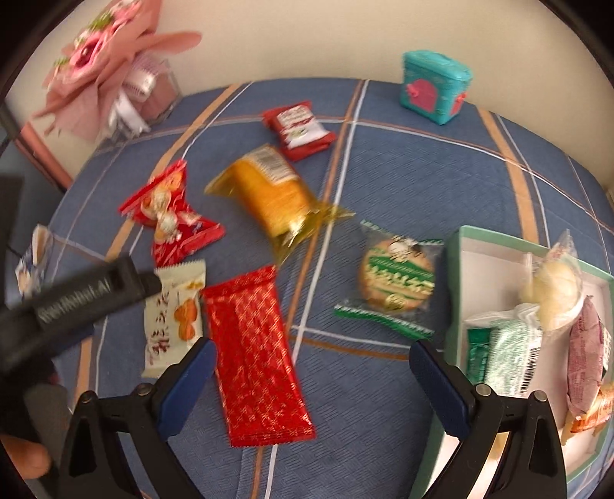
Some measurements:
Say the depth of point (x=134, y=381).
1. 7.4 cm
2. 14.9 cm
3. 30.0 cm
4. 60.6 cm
2.
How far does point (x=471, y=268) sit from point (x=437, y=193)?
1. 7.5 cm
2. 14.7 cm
1.
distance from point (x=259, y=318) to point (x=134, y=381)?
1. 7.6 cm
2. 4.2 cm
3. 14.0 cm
3.
